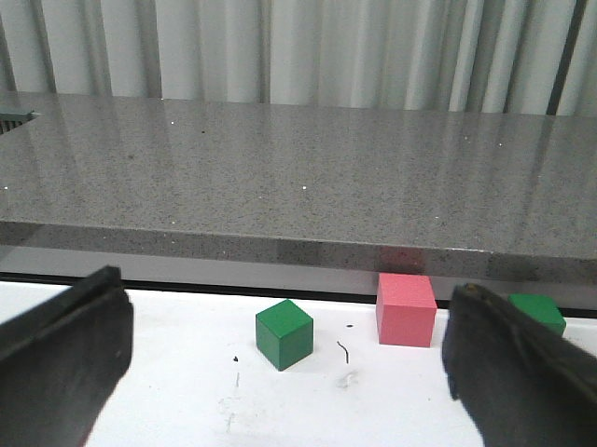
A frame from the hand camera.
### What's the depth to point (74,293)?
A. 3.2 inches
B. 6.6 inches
A

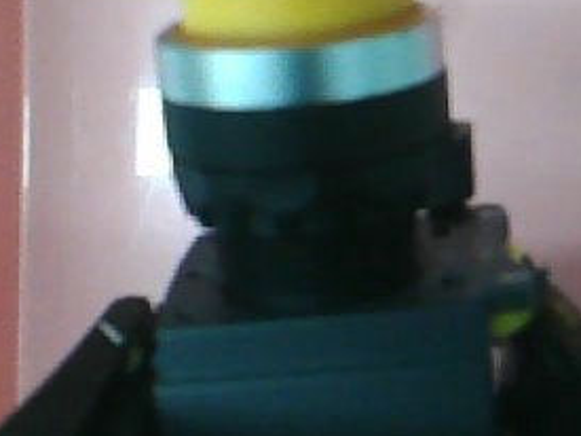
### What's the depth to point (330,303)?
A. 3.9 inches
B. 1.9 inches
A

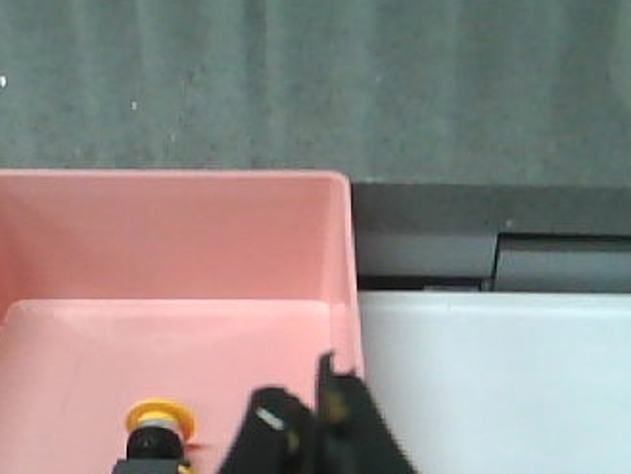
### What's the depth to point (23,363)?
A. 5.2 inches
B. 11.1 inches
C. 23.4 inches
C

